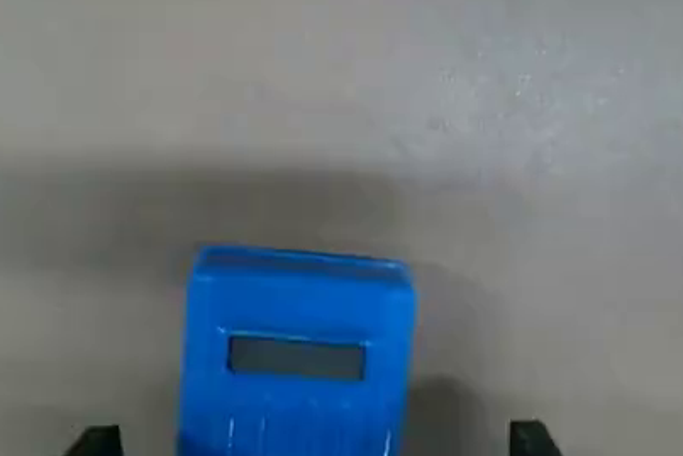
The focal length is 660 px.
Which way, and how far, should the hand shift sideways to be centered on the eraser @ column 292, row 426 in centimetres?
left by 0.6
